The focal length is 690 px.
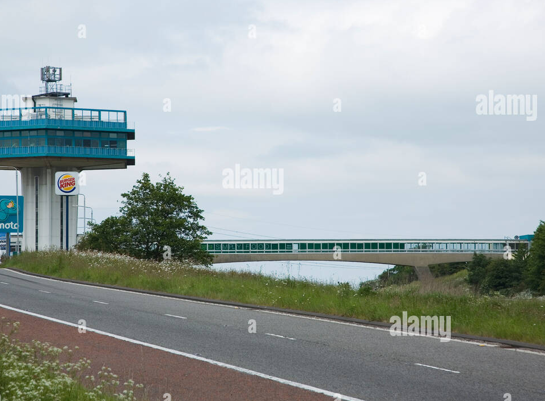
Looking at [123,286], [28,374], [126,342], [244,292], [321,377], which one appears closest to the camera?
[28,374]

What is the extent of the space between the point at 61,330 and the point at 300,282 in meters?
10.6

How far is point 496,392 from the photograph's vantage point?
9508 millimetres

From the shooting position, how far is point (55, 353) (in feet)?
34.1

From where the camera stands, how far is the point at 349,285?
73.4 ft

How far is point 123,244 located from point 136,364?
41.2 m

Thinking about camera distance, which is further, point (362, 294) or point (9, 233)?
point (9, 233)

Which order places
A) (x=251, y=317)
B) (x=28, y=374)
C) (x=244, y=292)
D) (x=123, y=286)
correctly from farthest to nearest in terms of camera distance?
(x=123, y=286)
(x=244, y=292)
(x=251, y=317)
(x=28, y=374)

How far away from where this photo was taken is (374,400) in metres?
9.04

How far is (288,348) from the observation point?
1329 centimetres

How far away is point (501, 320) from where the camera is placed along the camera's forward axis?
15.1 meters

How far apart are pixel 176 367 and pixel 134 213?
139ft

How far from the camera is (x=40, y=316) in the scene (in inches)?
711

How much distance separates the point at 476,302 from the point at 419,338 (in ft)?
11.2

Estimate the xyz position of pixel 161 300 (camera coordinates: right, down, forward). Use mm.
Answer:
(-3718, 3358, 22829)

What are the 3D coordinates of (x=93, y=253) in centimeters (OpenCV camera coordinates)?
(-1061, 314, 4047)

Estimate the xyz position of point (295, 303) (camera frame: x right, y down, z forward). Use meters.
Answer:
(0.67, 3.04, 20.30)

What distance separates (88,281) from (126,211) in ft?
70.1

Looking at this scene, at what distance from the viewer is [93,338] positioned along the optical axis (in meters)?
14.3

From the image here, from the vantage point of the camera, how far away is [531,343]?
13.6 meters

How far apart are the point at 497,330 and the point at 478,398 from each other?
5.82m

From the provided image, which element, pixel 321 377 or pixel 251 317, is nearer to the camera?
pixel 321 377

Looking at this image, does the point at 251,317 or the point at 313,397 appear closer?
the point at 313,397
